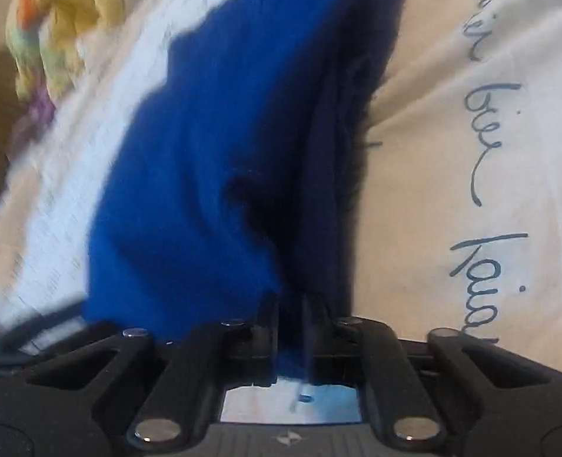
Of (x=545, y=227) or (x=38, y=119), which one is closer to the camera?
(x=545, y=227)

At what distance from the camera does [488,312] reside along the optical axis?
128 millimetres

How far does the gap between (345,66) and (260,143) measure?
61 millimetres

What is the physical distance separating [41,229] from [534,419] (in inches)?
25.98

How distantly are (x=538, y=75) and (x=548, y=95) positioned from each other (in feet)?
0.04

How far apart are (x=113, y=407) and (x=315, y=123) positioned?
6.02 inches

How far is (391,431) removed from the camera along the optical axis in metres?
0.06

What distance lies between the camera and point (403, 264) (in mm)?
159

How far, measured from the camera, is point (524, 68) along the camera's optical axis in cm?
14.5

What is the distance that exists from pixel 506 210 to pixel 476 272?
24 mm

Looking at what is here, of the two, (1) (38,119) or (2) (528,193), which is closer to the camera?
(2) (528,193)

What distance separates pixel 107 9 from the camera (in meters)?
0.80

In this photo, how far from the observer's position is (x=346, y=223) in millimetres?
183

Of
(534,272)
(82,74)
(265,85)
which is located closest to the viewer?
(534,272)

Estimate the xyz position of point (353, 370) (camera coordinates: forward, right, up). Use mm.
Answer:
(90, 16, -31)

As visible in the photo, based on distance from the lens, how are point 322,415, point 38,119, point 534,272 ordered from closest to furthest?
point 534,272, point 322,415, point 38,119

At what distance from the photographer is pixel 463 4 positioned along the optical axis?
0.17m

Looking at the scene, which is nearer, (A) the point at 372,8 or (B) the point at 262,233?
(B) the point at 262,233

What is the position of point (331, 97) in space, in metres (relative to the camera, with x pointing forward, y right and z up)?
(0.194, 0.023, 0.060)

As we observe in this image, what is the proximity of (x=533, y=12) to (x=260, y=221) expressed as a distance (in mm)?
144

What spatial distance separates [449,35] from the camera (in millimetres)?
175

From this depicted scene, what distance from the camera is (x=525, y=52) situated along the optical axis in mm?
146

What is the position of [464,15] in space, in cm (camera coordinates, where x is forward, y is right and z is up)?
(17.2, 8.5, 9.7)
